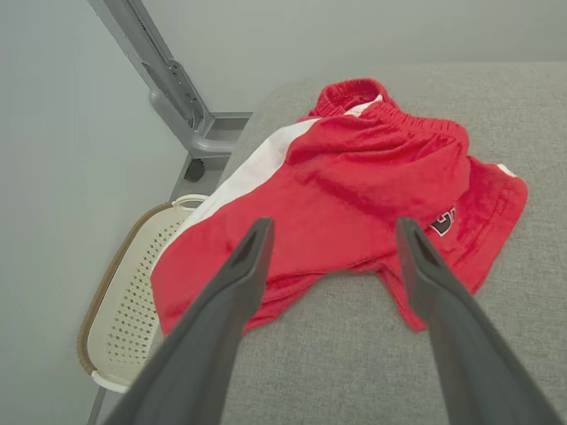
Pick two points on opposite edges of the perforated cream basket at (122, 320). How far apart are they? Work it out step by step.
Physical size: about 31.8 cm
Opposite edges: (99, 385), (165, 203)
Size in the image = sqrt((165 - 99)^2 + (385 - 203)^2) = 194 px
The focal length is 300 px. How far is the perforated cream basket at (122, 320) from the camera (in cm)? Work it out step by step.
Depth = focal length * physical size / size in the image = 300 * 31.8 / 194 = 49.2 cm
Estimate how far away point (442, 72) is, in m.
0.345
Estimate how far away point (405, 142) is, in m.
0.216
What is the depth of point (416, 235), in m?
0.090
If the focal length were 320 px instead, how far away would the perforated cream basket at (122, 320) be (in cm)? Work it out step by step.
Depth = focal length * physical size / size in the image = 320 * 31.8 / 194 = 52.5 cm
